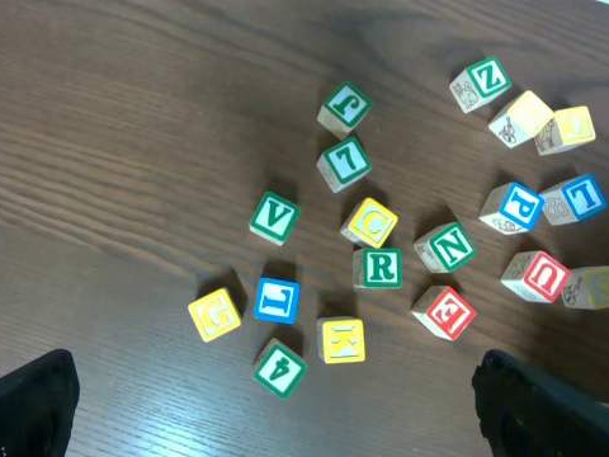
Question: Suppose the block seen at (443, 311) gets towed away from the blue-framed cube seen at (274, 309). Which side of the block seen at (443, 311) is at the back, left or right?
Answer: left

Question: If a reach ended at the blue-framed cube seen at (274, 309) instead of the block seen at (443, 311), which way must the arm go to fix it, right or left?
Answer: right

